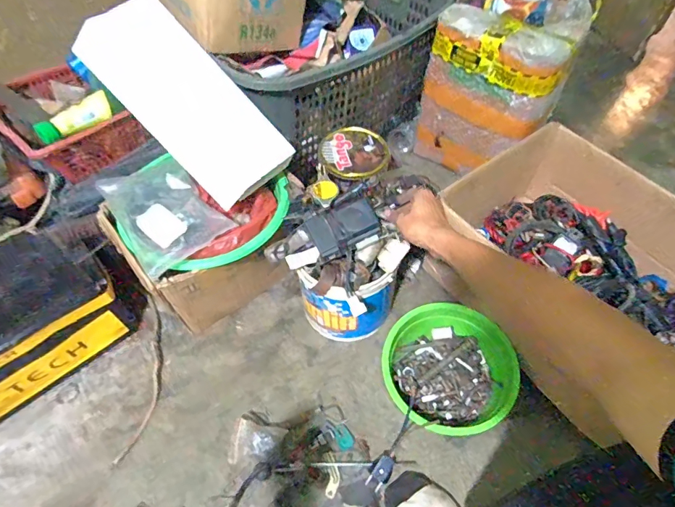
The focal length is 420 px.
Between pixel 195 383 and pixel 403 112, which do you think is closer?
pixel 195 383

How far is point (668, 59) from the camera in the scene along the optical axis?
1360mm

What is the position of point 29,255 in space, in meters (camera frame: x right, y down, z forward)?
(-0.495, 0.004, 0.708)

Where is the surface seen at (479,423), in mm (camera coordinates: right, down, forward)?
(230, 275, 651)

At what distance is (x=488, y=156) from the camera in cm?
93.6

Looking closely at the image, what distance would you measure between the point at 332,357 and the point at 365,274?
20.8cm

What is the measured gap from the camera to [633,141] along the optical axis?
3.829 feet

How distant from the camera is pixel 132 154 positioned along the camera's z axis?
0.763 meters

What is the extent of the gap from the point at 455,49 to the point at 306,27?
0.983 ft

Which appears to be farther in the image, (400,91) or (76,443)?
(400,91)

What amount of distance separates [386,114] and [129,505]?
941 mm

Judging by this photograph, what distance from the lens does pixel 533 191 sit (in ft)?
3.039

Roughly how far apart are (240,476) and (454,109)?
2.755ft

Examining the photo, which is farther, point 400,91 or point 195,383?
point 400,91

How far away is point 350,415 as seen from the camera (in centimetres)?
71.1

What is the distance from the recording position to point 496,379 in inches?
27.54

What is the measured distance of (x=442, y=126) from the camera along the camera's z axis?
98.0 centimetres

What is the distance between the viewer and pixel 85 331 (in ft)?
2.482

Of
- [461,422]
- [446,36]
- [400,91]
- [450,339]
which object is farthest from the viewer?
[400,91]

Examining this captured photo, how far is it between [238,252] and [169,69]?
319 mm

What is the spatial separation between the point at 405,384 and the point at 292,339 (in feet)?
0.766

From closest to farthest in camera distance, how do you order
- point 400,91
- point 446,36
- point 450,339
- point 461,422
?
point 461,422 → point 450,339 → point 446,36 → point 400,91

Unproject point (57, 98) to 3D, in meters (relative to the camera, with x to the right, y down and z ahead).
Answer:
(-0.536, -0.297, 0.849)
